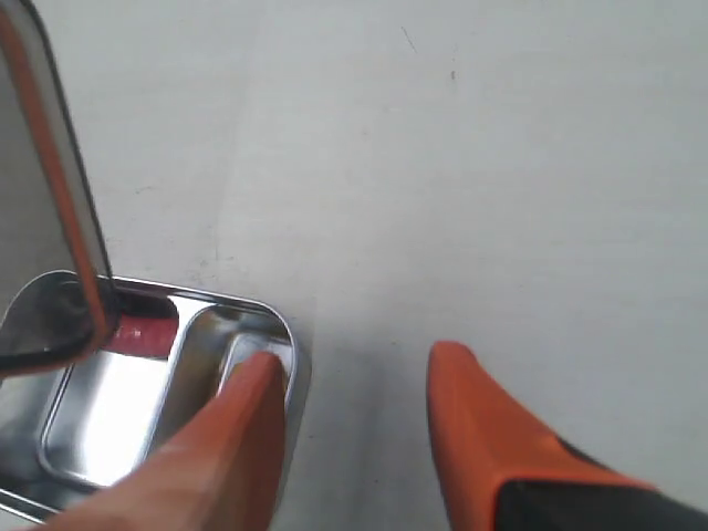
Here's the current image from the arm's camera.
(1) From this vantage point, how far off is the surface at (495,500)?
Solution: The surface at (495,500) sits about 7.2 centimeters away.
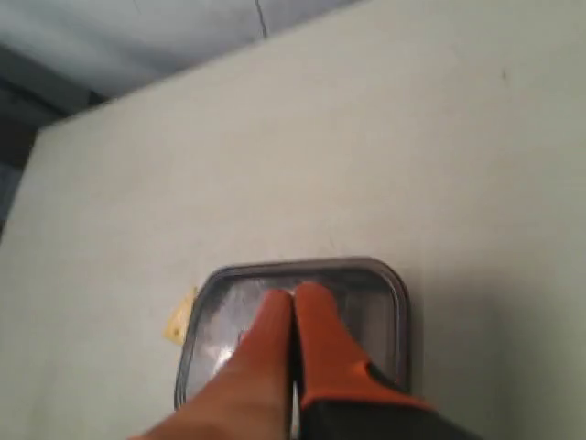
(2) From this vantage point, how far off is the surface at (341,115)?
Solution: The surface at (341,115) sits about 54.7 centimeters away.
